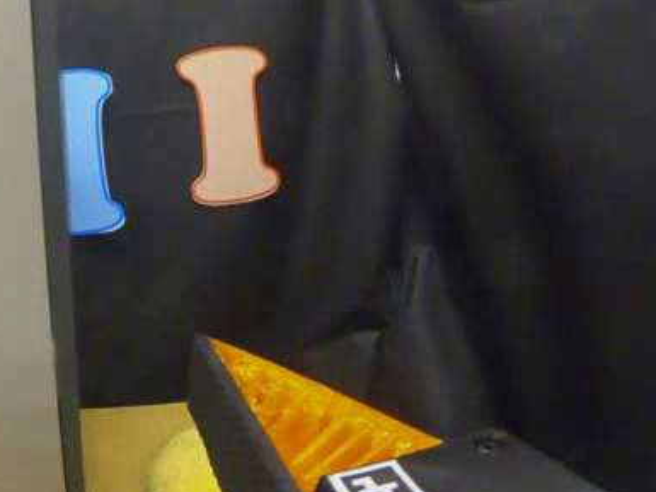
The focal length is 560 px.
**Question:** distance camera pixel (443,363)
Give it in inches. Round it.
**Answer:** I'd estimate 39in.

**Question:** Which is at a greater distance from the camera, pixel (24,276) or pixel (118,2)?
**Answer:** The farther one is pixel (118,2).

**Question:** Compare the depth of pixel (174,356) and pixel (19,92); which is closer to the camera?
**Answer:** Pixel (19,92) is closer.

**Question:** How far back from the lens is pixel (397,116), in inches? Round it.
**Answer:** Pixel (397,116) sits about 40in away.

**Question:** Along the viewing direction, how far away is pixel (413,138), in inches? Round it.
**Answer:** About 40in from the camera.

